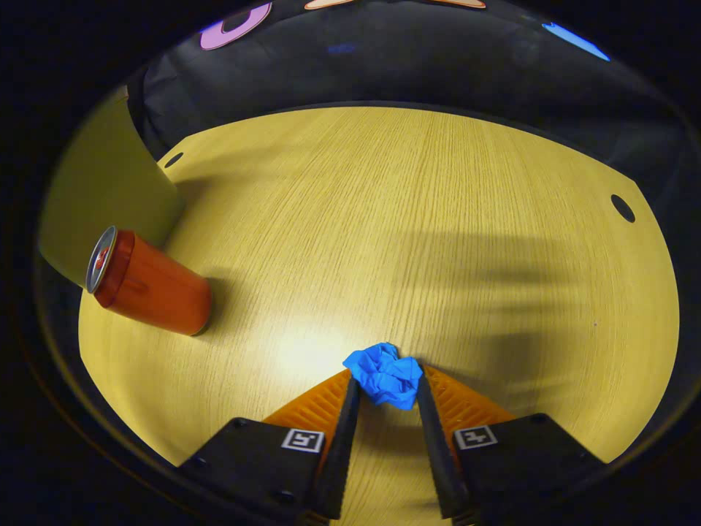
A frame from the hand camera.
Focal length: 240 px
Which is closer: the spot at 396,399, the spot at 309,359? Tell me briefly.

The spot at 396,399 is nearer.

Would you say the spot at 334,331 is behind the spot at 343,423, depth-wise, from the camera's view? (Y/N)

Y

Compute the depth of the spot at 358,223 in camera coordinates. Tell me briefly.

18.0cm, roughly.

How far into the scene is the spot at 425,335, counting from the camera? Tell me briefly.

It's 13.5cm away.

